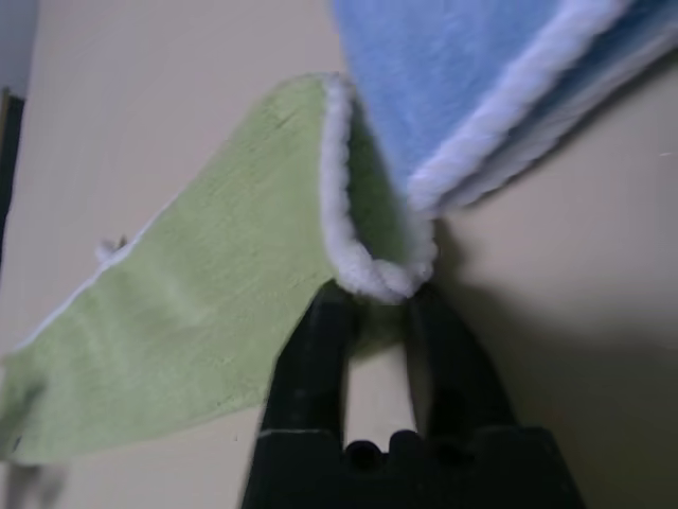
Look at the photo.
I'd like the distance from the camera to point column 543, row 271.
A. 52 millimetres B. 109 millimetres
B
Quick check: how far is point column 380, row 376 from point column 447, row 20?
A. 15 millimetres B. 29 millimetres C. 107 millimetres D. 55 millimetres
C
Point column 322, row 468 to point column 263, row 126, how far?
A. 145 millimetres B. 275 millimetres C. 77 millimetres
A
camera to point column 380, row 376 distance pls
A. 226 millimetres B. 139 millimetres C. 367 millimetres D. 596 millimetres
B
Is point column 447, row 20 in excess of 240 millimetres from the lens?
A. Yes B. No
B
what's the real distance point column 543, row 271 to point column 497, row 207
A. 23 millimetres B. 47 millimetres C. 12 millimetres D. 6 millimetres
A
